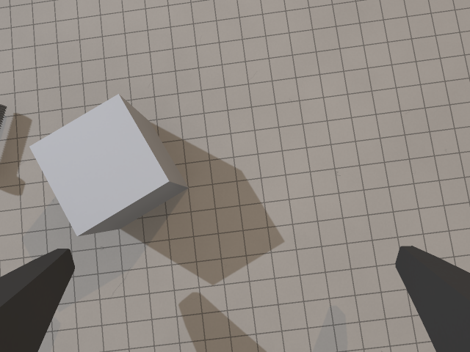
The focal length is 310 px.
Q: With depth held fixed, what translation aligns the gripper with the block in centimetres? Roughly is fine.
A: Left by 4 centimeters, then up by 3 centimeters
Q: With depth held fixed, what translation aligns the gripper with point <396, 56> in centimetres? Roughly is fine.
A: Right by 7 centimeters, then up by 5 centimeters
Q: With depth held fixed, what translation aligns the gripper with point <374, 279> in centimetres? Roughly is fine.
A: Right by 5 centimeters, then down by 2 centimeters
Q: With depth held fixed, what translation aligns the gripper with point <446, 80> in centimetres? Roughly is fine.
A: Right by 9 centimeters, then up by 5 centimeters
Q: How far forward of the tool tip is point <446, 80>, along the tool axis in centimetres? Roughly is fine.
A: 5 centimeters
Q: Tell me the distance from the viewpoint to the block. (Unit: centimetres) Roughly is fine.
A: 10 centimeters
